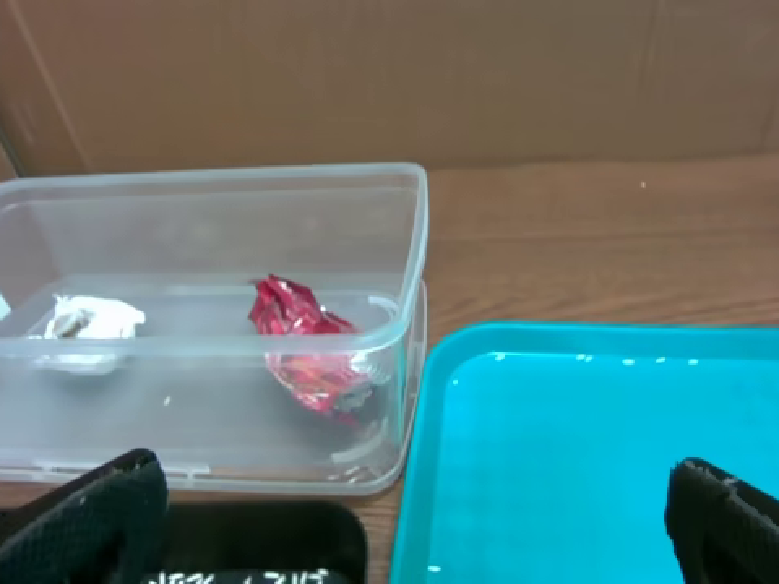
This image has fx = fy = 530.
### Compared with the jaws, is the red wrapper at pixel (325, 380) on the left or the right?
left

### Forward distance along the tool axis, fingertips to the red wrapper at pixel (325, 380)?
12.1 centimeters

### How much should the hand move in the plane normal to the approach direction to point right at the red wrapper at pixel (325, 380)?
left: 4.0 centimeters, down: 6.4 centimeters

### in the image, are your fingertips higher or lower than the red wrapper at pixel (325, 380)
lower

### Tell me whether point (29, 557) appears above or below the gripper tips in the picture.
below

